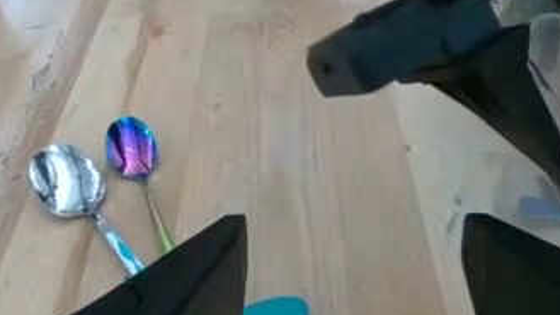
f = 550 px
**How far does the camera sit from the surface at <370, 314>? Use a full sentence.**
The surface at <370, 314> is at a depth of 0.273 meters.

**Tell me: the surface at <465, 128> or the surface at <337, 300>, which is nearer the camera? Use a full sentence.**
Between the surface at <465, 128> and the surface at <337, 300>, the lens is nearest to the surface at <337, 300>.

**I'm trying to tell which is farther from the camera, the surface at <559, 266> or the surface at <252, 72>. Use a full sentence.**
Measured from the camera, the farther of the surface at <559, 266> and the surface at <252, 72> is the surface at <252, 72>.

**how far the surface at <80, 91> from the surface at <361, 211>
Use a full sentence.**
A straight line from the surface at <80, 91> to the surface at <361, 211> would be 0.230 meters long.

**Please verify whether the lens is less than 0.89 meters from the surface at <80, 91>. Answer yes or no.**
yes

